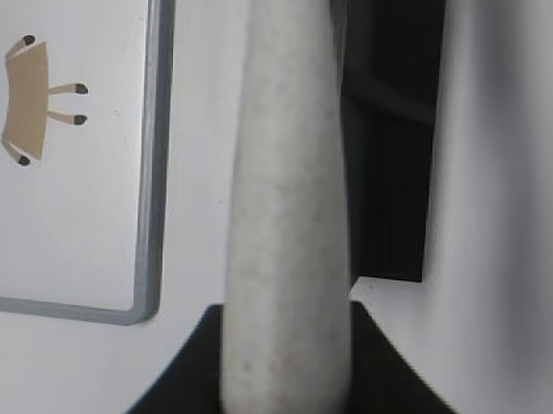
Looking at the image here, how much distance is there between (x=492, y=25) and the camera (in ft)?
0.96

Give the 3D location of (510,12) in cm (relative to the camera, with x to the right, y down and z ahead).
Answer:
(10.6, -8.8, 29.1)

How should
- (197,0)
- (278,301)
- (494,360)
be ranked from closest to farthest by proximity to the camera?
1. (278,301)
2. (494,360)
3. (197,0)

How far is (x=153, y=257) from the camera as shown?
0.33 metres

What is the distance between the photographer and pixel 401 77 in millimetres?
298

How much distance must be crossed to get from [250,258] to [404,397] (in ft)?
0.09

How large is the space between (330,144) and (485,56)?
233 mm

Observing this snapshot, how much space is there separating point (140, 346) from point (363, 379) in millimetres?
269

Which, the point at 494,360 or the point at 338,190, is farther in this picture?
the point at 494,360

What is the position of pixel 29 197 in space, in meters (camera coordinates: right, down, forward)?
(-0.130, -0.005, 0.344)

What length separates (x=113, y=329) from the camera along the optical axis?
34.3 cm

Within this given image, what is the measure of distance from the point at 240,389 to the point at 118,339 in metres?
0.28

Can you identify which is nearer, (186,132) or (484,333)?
(484,333)

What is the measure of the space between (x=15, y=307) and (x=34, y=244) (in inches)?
1.46

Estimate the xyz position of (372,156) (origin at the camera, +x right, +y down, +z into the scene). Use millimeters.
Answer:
(45, -24, 300)

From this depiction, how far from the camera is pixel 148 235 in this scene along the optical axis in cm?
33.0

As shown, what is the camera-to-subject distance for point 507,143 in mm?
293

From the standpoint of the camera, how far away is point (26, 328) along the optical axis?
35.4 centimetres

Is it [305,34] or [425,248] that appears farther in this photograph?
[425,248]

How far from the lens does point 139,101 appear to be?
0.33 meters

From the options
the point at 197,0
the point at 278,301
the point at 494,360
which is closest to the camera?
the point at 278,301

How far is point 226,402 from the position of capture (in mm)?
86

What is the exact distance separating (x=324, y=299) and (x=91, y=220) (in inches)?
10.75
